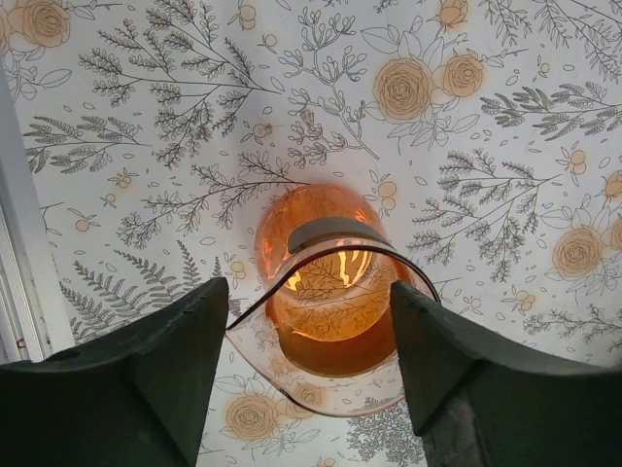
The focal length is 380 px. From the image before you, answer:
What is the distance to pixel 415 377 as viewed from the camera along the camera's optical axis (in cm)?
11.3

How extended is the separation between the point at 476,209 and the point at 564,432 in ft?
0.778

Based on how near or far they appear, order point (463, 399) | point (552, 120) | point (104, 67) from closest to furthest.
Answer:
point (463, 399), point (104, 67), point (552, 120)

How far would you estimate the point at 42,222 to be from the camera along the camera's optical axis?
9.88 inches

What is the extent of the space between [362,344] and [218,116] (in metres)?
0.165

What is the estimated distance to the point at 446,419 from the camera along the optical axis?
3.46 inches

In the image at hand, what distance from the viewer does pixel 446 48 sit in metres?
0.243

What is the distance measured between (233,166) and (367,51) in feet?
0.372

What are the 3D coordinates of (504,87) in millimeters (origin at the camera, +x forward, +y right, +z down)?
(251, 129, -100)

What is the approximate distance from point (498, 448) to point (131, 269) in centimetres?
25.1

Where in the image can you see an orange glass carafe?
(326, 282)

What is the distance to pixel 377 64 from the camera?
0.793 ft

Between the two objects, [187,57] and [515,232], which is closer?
[187,57]

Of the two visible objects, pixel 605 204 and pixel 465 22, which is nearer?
pixel 465 22

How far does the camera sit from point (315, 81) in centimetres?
24.1

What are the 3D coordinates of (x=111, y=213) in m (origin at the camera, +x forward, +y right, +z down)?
(0.251, -0.134, -0.016)

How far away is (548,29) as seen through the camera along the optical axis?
0.245 meters

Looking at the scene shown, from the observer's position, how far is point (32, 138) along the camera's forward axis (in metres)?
0.237
